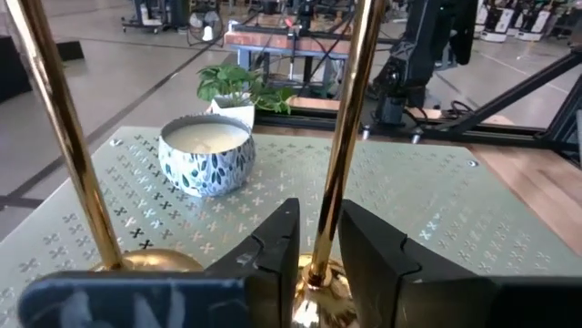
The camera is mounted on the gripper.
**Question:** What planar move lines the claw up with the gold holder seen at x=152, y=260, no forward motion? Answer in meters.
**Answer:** Left 0.071 metres; down 0.026 metres

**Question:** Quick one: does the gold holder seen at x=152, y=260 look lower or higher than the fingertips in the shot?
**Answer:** Lower

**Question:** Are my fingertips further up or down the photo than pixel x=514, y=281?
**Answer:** Up

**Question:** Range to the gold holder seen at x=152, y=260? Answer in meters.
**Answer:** 0.127 metres

